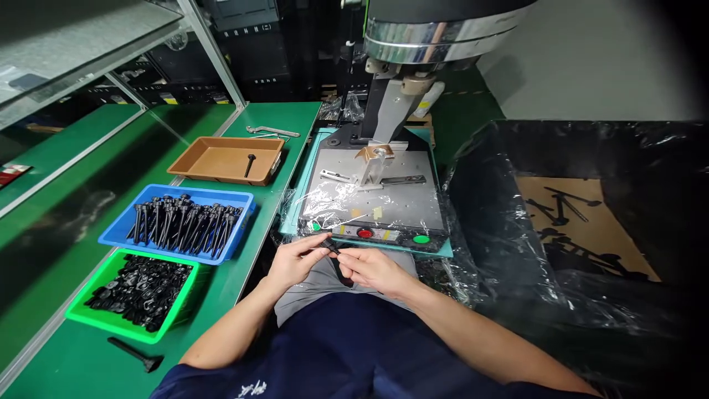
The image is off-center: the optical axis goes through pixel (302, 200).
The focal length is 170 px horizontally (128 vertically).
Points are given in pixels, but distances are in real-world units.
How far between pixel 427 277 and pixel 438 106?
2419mm

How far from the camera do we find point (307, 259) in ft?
0.958

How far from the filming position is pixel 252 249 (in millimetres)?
466

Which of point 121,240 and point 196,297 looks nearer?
point 196,297

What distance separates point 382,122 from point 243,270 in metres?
0.521

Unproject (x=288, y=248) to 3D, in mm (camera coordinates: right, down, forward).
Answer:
(-24, 108, 293)

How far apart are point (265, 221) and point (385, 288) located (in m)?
0.354

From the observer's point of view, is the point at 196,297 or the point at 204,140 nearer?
the point at 196,297

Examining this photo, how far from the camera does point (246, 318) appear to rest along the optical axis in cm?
27.1

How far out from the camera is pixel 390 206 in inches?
18.09

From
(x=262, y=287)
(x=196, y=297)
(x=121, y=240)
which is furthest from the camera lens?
(x=121, y=240)

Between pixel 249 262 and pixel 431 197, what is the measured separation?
1.769 ft

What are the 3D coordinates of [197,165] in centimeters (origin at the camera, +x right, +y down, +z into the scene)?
(-41.3, -17.9, 68.2)

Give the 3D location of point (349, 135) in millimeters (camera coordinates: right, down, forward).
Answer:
(184, -331, 672)

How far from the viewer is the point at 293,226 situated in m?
0.564

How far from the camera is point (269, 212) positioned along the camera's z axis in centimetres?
52.2

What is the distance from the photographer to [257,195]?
56.0 centimetres

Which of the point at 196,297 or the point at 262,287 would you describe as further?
the point at 196,297

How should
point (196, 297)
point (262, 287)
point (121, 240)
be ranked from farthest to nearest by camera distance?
point (121, 240), point (196, 297), point (262, 287)

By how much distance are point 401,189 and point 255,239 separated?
455mm

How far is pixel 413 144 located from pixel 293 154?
0.423m

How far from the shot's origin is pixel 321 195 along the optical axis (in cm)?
52.7

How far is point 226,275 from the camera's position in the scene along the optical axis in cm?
43.5
